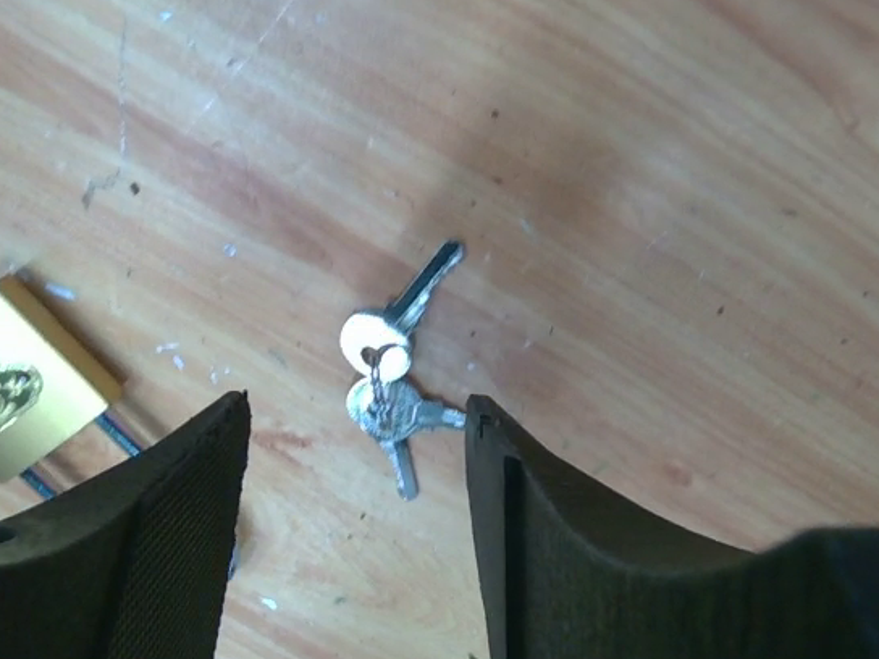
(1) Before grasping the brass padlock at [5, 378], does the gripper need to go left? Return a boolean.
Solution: true
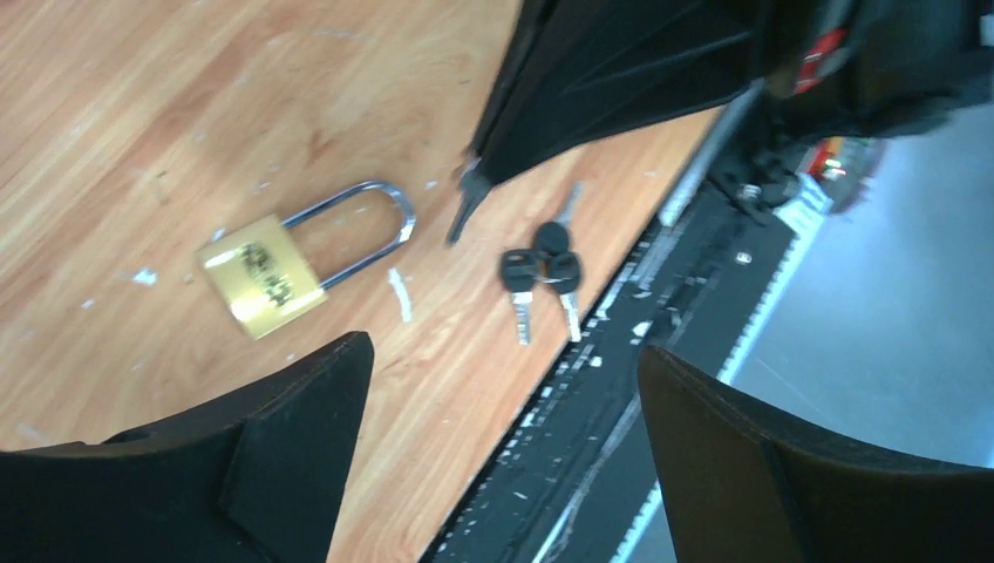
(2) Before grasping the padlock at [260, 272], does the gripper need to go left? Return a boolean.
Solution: true
